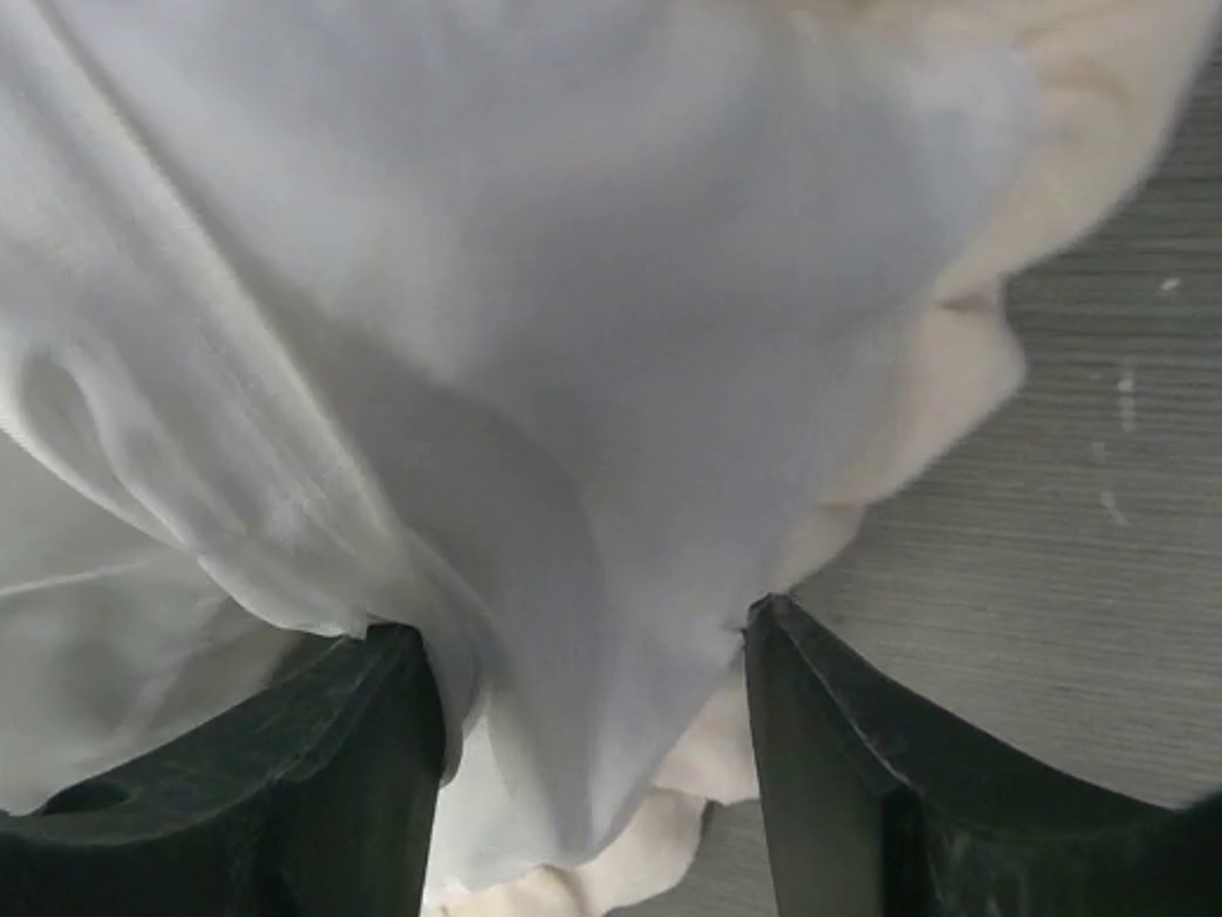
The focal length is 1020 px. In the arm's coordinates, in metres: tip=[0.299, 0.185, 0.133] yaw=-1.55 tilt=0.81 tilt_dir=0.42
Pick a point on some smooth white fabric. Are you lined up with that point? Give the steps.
Smooth white fabric: pixel (412, 233)
Spot straight below the gripper: (636, 591)
Gap right in the image ≈ -0.027 m
Gap up in the image ≈ 0.055 m
Image right, in the arm's axes = (cos(yaw), sin(yaw)) = (cos(-1.55), sin(-1.55)) = (0.021, -1.000)
Image up, in the arm's axes = (-sin(yaw), cos(yaw)) = (1.000, 0.021)
Move = gap right * image right + gap up * image up = -0.027 * (0.021, -1.000) + 0.055 * (1.000, 0.021) = (0.054, 0.028) m
Target = tip + move = (0.299, 0.185) + (0.054, 0.028) = (0.353, 0.213) m
Distance to move = sqrt(0.054^2 + 0.028^2) = 0.061 m
Lined up (within 0.02 m)? 0.061 >= 0.02, so no
